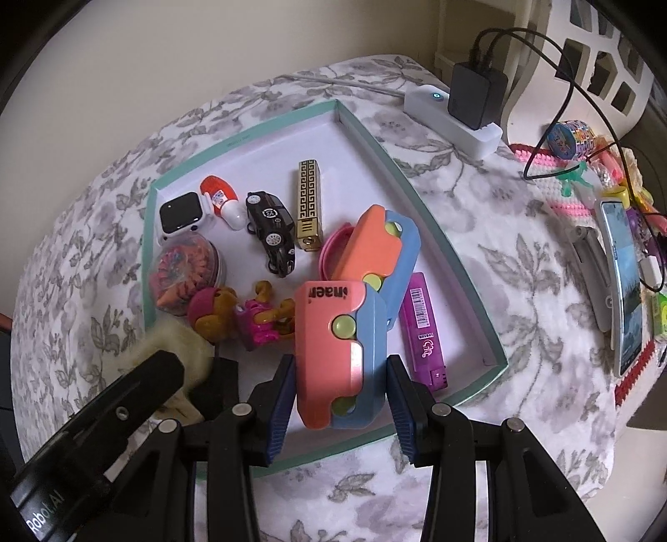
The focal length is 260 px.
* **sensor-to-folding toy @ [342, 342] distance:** 10.8 centimetres
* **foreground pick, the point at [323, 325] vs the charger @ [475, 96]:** The point at [323, 325]
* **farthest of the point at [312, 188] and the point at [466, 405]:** The point at [312, 188]
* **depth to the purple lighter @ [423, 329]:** 15.6 centimetres
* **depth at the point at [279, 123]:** 22.7 centimetres
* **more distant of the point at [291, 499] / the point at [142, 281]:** The point at [142, 281]
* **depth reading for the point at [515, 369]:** 15.1 centimetres
